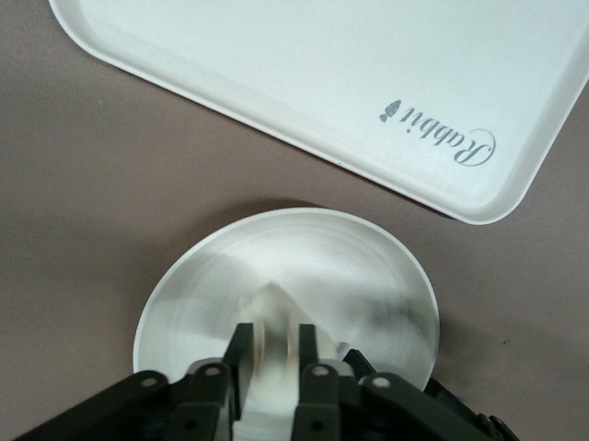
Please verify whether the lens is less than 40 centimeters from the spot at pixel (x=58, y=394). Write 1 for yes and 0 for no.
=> 1
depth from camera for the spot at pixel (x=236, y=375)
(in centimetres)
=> 12.4
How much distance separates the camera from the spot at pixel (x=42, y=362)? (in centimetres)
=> 22.6
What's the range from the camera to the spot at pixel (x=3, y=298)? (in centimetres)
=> 21.2
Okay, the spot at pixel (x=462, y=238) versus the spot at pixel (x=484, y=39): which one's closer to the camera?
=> spot at pixel (x=484, y=39)
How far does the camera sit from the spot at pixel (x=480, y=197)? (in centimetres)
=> 24.8
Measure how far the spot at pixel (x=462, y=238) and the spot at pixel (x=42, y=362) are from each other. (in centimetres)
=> 29.5
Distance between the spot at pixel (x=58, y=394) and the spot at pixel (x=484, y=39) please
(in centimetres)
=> 35.7
